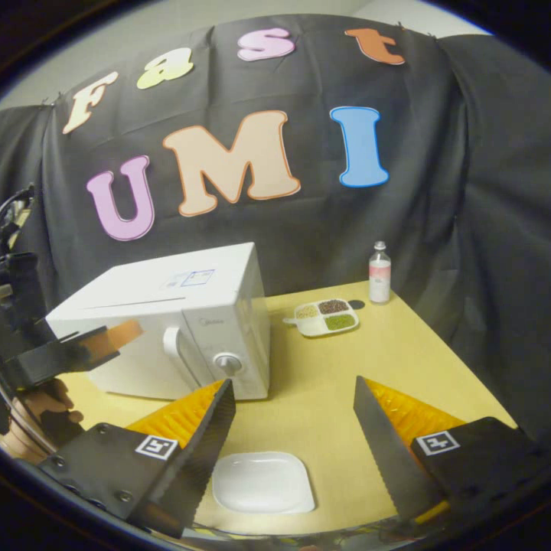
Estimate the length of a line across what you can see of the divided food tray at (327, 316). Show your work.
Physical size ≈ 18.2 cm
Edges: (289, 323), (355, 312)
Size in the image = √((355 − 289)² + (323 − 312)²) = 67 px
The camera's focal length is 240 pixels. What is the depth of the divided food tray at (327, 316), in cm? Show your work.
Depth = focal length × physical size / size in the image = 240 × 18.2 / 67 = 65.2 cm
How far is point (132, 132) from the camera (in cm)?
51.1
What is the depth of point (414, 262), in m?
0.782
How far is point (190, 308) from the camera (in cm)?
31.1
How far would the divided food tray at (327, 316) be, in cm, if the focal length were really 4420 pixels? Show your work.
Depth = focal length × physical size / size in the image = 4420 × 18.2 / 67 = 1200.7 cm
